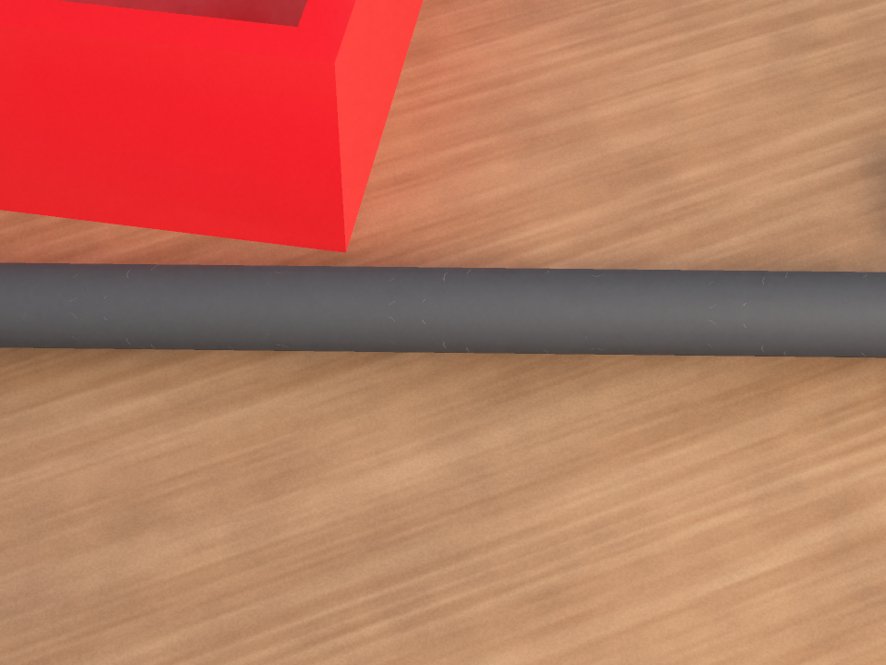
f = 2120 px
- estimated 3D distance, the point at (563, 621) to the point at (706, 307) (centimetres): 10.4
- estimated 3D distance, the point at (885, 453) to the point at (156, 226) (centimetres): 23.2
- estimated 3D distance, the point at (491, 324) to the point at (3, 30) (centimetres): 16.4
